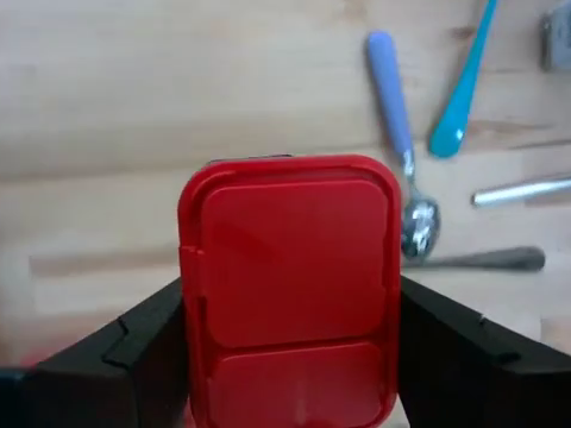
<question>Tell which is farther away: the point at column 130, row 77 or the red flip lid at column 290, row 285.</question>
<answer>The farther one is the point at column 130, row 77.</answer>
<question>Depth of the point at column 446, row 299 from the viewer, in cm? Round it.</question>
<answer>9 cm from the camera.</answer>
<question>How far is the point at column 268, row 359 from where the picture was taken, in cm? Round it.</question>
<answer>About 8 cm.</answer>
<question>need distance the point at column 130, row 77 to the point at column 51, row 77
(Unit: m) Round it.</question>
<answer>They're about 0.05 m apart.</answer>
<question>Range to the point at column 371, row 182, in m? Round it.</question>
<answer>0.08 m from the camera.</answer>
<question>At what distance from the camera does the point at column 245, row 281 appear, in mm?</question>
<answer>The depth is 78 mm.</answer>
